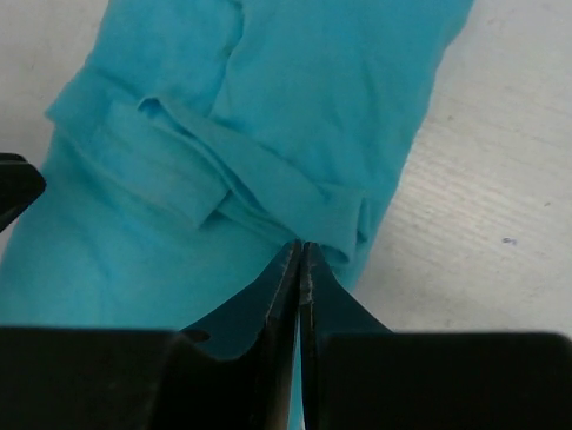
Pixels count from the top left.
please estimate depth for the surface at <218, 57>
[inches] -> 9.6 inches
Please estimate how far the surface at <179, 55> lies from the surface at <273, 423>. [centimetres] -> 21.8 centimetres
